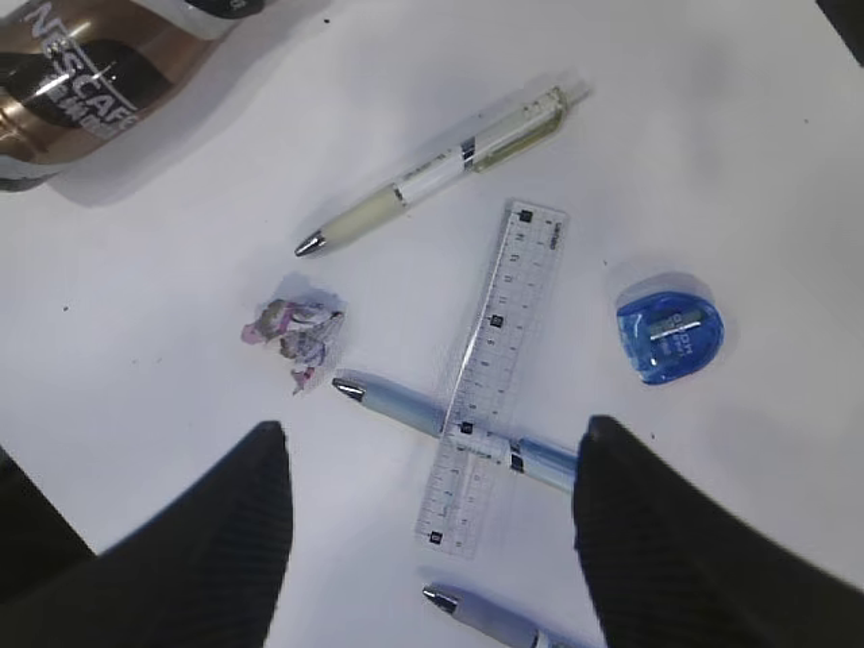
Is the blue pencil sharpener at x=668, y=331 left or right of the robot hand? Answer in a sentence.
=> Measured against the claw, the blue pencil sharpener at x=668, y=331 lies right.
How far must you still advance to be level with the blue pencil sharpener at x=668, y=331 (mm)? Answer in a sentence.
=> Measured along the approach axis, the fingertips are short of the blue pencil sharpener at x=668, y=331 by 151 millimeters.
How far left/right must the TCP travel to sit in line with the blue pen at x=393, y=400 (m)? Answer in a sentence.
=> Relative to the jaws, the side-to-side position of the blue pen at x=393, y=400 is 0.013 meters left.
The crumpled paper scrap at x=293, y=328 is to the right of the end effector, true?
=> No
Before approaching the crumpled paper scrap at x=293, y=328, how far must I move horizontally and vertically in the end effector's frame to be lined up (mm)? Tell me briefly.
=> Shift 56 millimeters left and 58 millimeters down.
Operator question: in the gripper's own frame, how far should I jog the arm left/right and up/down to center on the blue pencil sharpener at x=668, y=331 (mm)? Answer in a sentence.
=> It's 106 millimeters right and 58 millimeters down in the gripper's frame.
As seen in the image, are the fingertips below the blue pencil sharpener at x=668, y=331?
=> Yes.
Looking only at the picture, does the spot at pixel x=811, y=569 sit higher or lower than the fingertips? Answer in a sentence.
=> In the picture, the spot at pixel x=811, y=569 appears lower than the fingertips.
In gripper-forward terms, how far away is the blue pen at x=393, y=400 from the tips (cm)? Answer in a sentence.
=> Projected onto the approach axis, the distance from the fingertips to the blue pen at x=393, y=400 comes to 15.7 centimeters.
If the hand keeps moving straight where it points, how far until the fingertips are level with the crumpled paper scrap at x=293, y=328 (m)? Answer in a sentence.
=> The approach-axis offset between the TCP and the crumpled paper scrap at x=293, y=328 is 0.159 meters.
